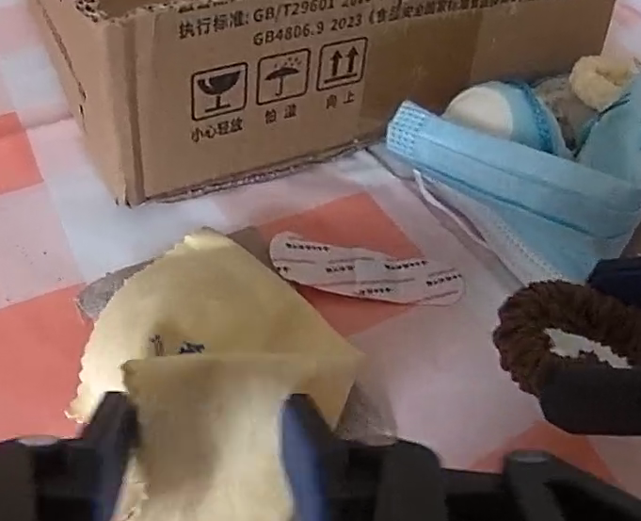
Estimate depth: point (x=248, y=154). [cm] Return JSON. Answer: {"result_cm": 25.4}
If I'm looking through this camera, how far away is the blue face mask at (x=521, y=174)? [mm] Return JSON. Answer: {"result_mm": 210}
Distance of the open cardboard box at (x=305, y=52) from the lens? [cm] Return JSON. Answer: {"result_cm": 23.3}
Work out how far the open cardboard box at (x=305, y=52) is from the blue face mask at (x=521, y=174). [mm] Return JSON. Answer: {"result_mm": 84}
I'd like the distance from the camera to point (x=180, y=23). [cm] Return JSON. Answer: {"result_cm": 20.0}
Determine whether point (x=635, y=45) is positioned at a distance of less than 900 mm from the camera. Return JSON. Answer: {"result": true}
